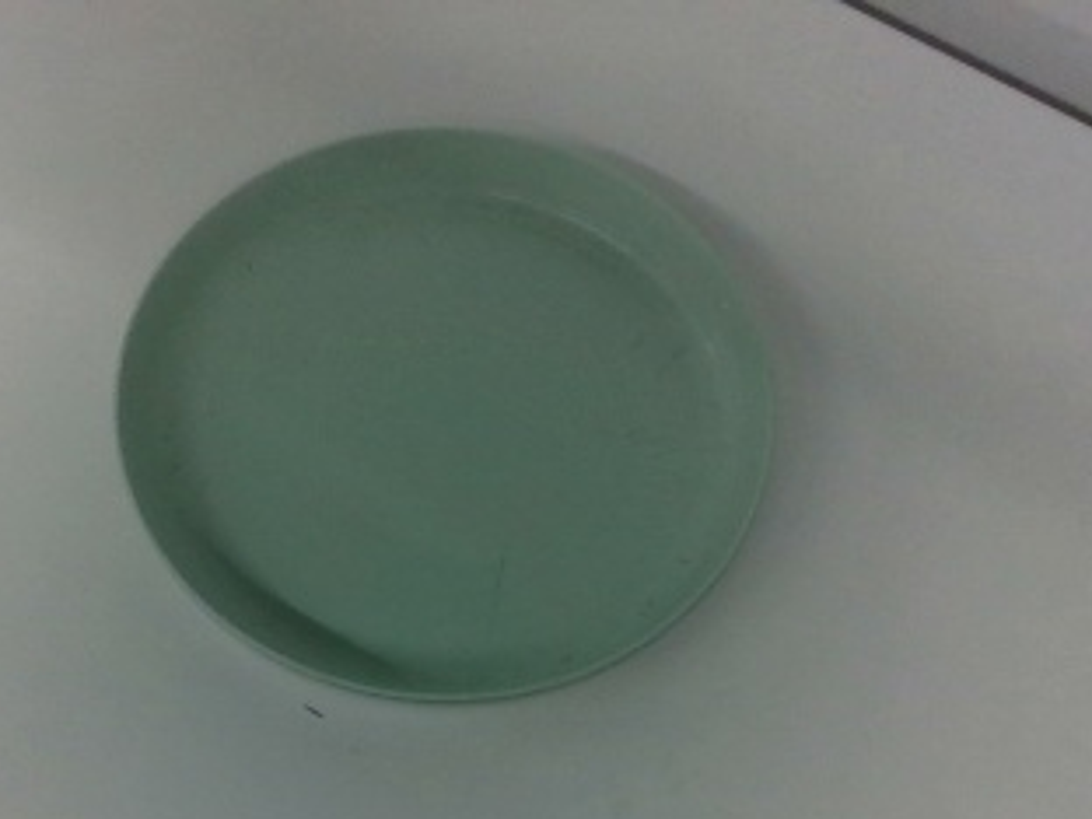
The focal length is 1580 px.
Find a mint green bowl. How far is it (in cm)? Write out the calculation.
Location: (446, 414)
Edge pixels: (120, 414), (771, 414)
Size in pixels = 771 − 120 = 651 px
Physical size ≈ 18.9 cm
Distance from the camera = focal length × physical size ÷ size in pixels = 1580 × 18.9 ÷ 651 = 45.9 cm
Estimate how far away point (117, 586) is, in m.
0.449
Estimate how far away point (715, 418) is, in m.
0.465
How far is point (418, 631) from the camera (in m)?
0.442
